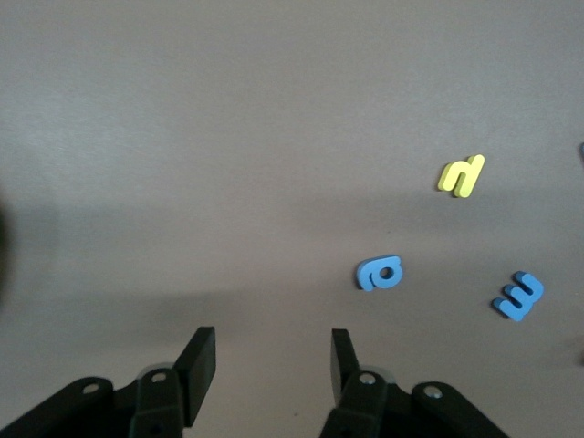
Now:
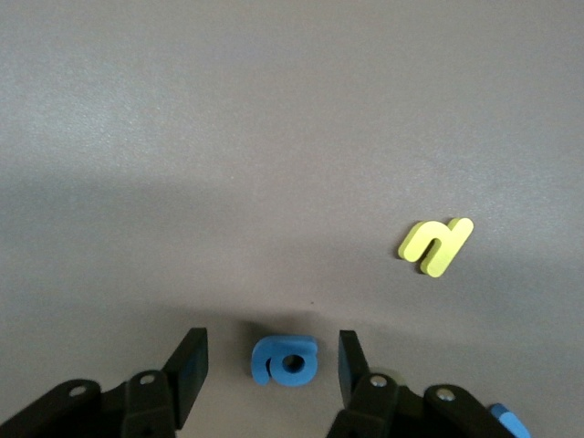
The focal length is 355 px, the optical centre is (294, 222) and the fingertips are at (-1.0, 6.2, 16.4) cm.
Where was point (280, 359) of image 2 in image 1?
[377, 272]
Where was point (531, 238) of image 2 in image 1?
[522, 158]
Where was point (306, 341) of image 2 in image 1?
[392, 257]
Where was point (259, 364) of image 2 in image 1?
[365, 278]
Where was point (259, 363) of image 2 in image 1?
[365, 278]
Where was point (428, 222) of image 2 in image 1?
[454, 162]
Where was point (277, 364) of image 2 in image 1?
[376, 275]
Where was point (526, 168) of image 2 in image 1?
[511, 113]
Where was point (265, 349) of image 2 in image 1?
[367, 267]
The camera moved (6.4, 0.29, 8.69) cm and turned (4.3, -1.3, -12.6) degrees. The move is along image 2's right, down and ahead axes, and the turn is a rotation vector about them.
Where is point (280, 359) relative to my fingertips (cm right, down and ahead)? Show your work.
In image 1: (377, 272)
Lens distortion: small
Without the rotation = (377, 272) rotated by (-4.3, 1.3, 12.6) degrees = (371, 318)
Parallax in x = 371 − 280 = 91 px
Pixels from centre = 371 − 294 = 77 px
Depth = (focal length × move right − pixels from centre × move ahead) ÷ parallax = (355 × 6.4 − 77 × 8.69) ÷ 91 = (2272 − 669.13) ÷ 91 = 1602.87 ÷ 91 = 17.6 cm
Right of the camera = (x − centre x) × depth ÷ focal length = (280 − 294) × 17.6 ÷ 355 = -0.7 cm
Down from the camera = (y − centre y) × depth ÷ focal length = (359 − 222) × 17.6 ÷ 355 = 6.8 cm
From the fingertips = (right, down, depth) − fingertips = (-0.7, 6.8, 17.6) − (-1.0, 6.2, 16.4) = (0.3, 0.6, 1.2) cm
Is that point where the fingertips would close? maybe
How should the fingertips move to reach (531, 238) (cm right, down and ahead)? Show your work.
In image 1: (522, 158)
Lens distortion: small
Without the rotation = (522, 158) rotated by (-4.3, 1.3, 12.6) degrees = (538, 237)
Parallax in x = 538 − 531 = 7 px, too small to triangulate
Estimated depth ≈ 18.3 cm
Right of the camera = (x − centre x) × depth ÷ focal length = (531 − 294) × 18.3 ÷ 355 = 12.2 cm
Down from the camera = (y − centre y) × depth ÷ focal length = (238 − 222) × 18.3 ÷ 355 = 0.8 cm
From the fingertips = (right, down, depth) − fingertips = (12.2, 0.8, 18.3) − (-1.0, 6.2, 16.4) = (13.2, -5.4, 1.9) cm
Is that point where the fingertips would close? no
